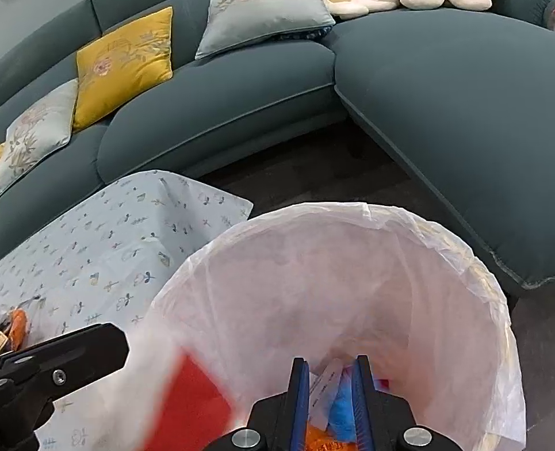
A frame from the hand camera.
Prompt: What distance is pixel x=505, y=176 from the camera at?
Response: approximately 382 mm

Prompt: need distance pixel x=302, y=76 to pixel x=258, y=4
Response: approximately 345 mm

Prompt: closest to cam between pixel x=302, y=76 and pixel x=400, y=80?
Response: pixel x=400, y=80

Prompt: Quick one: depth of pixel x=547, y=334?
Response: approximately 538 mm

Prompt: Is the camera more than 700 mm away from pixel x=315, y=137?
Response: yes

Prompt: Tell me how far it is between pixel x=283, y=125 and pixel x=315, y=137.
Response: approximately 340 mm

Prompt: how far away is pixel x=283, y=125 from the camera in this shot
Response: approximately 965 mm

